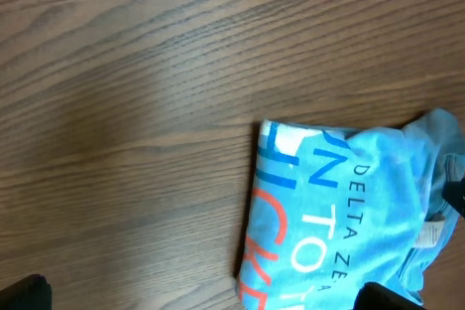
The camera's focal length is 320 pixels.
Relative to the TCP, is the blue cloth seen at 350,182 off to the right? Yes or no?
yes
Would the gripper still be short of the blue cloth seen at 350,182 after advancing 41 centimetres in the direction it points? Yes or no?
no
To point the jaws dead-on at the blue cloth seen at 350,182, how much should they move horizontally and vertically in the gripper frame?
13.0 centimetres to the right, 5.6 centimetres down
